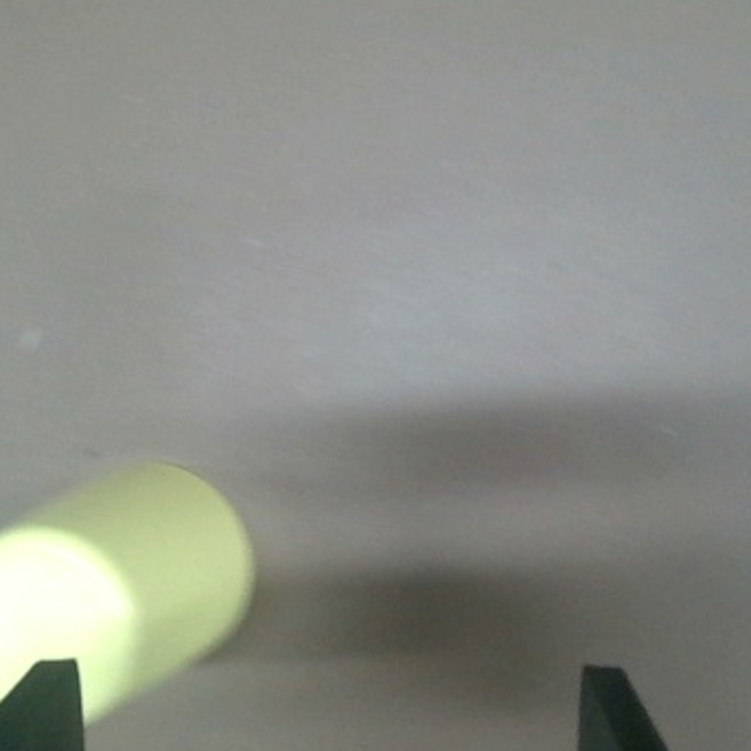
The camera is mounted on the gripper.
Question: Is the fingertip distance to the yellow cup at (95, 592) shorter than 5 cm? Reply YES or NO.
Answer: NO

